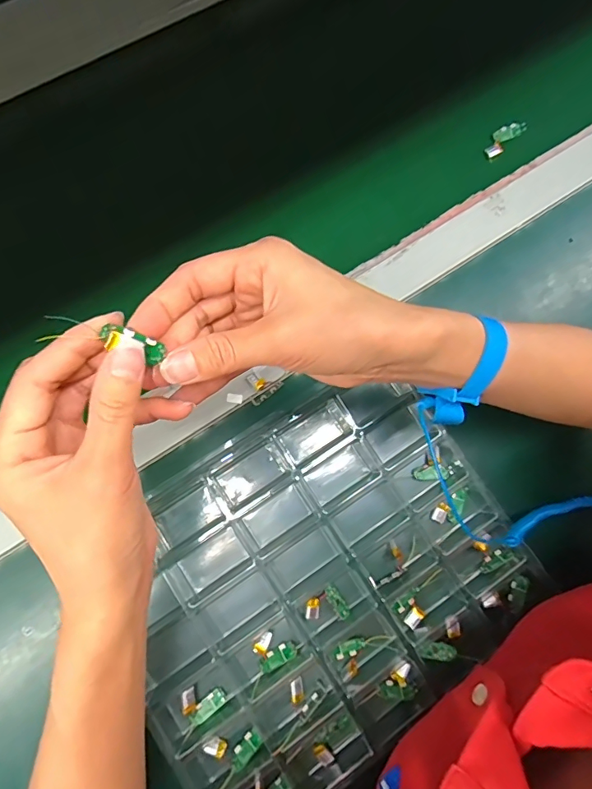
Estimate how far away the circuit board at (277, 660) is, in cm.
34.2
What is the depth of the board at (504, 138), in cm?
45.2
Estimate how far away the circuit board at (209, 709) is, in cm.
33.6
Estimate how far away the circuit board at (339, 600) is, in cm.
35.3
